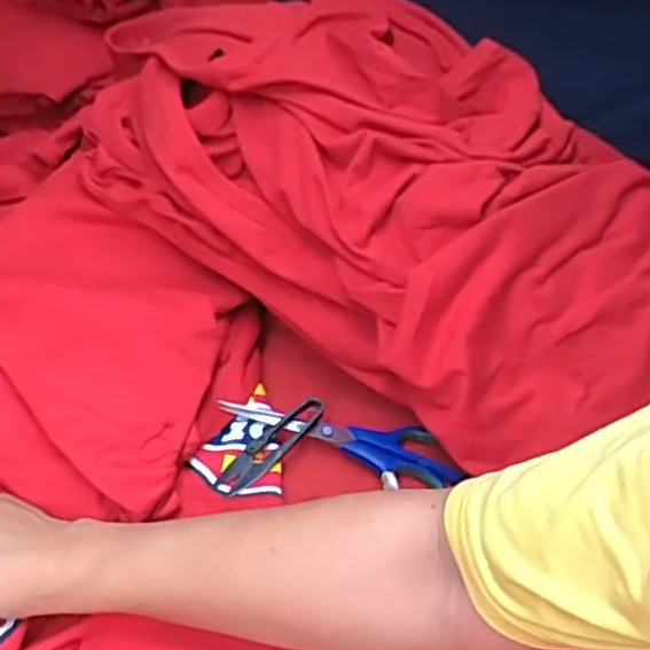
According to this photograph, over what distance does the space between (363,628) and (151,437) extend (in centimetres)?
19.2

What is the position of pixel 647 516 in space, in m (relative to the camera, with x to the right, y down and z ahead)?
(0.112, 0.067, 0.283)

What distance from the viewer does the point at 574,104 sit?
669 millimetres

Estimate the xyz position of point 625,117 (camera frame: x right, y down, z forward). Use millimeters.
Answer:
(240, -165, 680)

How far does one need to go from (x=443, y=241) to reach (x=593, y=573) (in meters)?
0.288

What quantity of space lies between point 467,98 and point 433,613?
0.387 m

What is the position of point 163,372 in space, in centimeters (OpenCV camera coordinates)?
(-10.8, 3.2, 53.4)

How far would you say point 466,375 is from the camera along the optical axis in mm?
525

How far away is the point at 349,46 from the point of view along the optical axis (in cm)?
60.0

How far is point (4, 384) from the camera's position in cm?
49.5

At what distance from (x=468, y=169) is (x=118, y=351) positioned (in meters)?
0.261

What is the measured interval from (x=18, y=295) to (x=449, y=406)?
0.981 ft

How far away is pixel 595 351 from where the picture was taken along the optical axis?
0.553 m

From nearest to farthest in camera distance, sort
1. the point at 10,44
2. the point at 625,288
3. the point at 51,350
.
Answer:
1. the point at 51,350
2. the point at 625,288
3. the point at 10,44

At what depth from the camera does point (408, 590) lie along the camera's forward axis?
1.228 ft

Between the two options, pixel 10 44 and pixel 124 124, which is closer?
pixel 124 124

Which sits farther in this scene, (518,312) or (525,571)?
(518,312)

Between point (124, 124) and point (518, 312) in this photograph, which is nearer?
point (518, 312)

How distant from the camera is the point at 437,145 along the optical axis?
1.871 feet

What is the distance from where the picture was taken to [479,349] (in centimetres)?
53.0

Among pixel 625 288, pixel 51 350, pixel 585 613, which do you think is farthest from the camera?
pixel 625 288

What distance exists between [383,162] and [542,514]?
0.995 ft

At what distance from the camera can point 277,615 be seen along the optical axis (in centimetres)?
38.8
